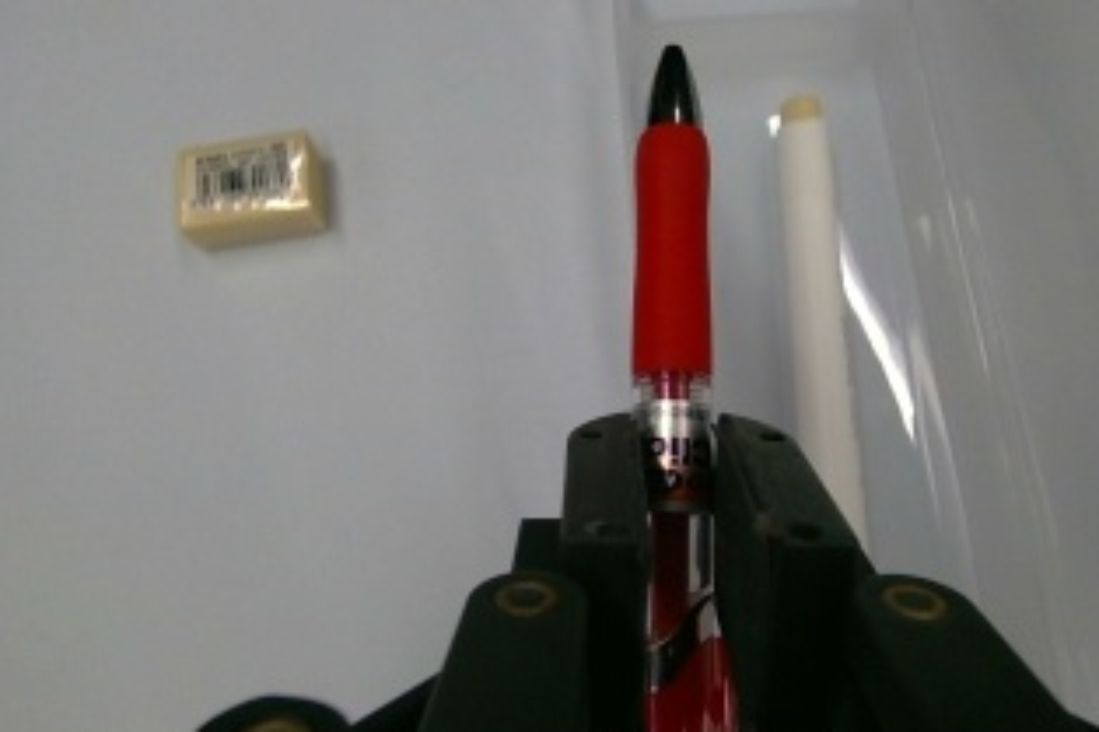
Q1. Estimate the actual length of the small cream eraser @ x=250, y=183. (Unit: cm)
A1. around 3.4 cm

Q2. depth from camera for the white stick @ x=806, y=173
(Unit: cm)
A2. around 18.3 cm

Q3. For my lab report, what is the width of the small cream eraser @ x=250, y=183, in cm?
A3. around 2.4 cm

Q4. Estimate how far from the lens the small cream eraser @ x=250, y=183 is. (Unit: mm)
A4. around 183 mm

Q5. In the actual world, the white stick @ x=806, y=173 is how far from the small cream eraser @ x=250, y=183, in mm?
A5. around 134 mm

